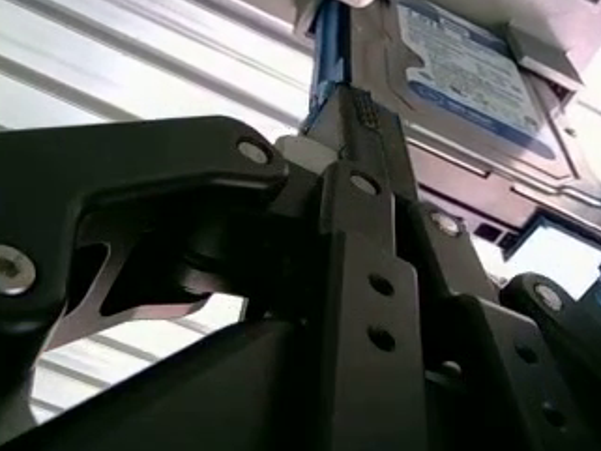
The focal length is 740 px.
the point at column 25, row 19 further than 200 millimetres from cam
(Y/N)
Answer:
Y
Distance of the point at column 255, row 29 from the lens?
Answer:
Estimated at 358 millimetres.
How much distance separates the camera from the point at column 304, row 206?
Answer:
The camera is 122 millimetres from the point at column 304, row 206.
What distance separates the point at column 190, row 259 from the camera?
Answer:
About 118 millimetres.
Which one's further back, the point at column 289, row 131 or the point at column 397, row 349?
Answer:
I think the point at column 289, row 131.
